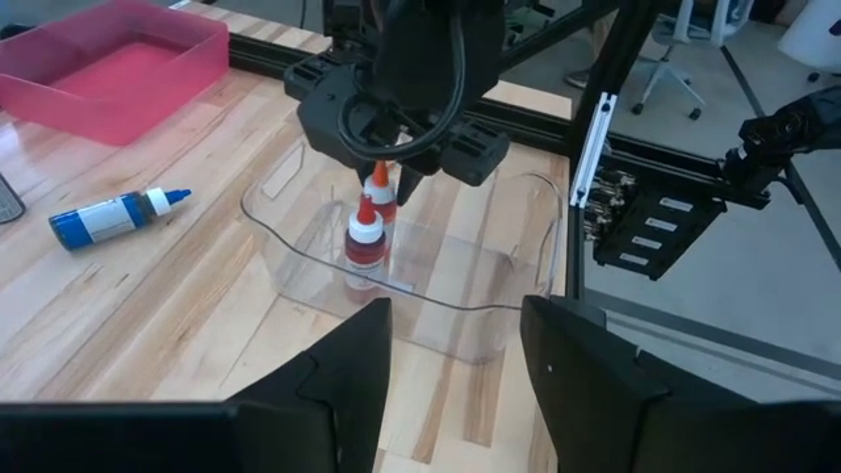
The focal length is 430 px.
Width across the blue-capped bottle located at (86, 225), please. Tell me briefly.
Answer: The real-world width of the blue-capped bottle located at (86, 225) is close to 3.4 centimetres.
